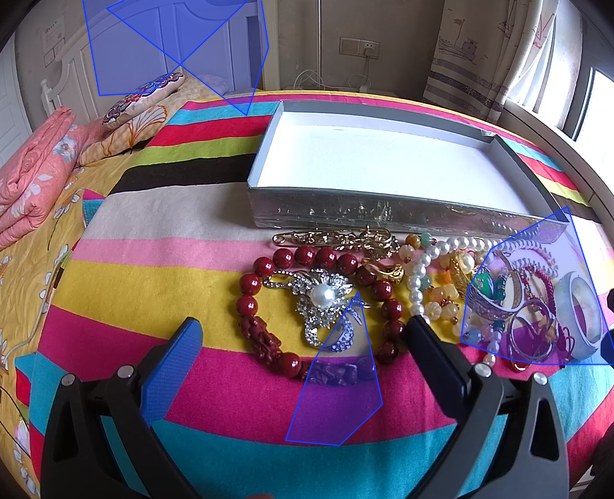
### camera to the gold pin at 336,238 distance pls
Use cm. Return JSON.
{"answer_cm": 14.3}

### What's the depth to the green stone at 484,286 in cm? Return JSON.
{"answer_cm": 12.3}

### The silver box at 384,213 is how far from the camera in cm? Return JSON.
{"answer_cm": 13.8}

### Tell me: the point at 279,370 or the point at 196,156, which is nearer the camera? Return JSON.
{"answer": "point at 279,370"}

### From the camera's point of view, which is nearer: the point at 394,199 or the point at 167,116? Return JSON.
{"answer": "point at 394,199"}

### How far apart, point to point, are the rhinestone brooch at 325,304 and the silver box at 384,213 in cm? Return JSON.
{"answer_cm": 6.6}

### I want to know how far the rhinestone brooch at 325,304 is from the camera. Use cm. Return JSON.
{"answer_cm": 11.1}

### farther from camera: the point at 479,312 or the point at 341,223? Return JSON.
{"answer": "point at 341,223"}

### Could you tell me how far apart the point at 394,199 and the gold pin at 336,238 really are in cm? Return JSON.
{"answer_cm": 4.1}

